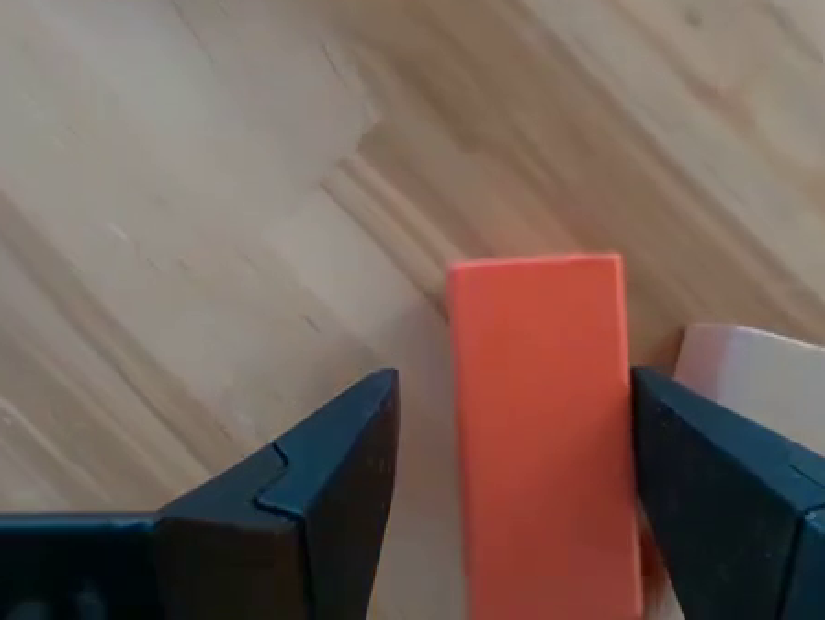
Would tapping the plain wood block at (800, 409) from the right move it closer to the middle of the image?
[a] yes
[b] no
[a] yes
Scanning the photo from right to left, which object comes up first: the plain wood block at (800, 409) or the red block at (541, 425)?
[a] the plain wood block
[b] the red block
[a] the plain wood block
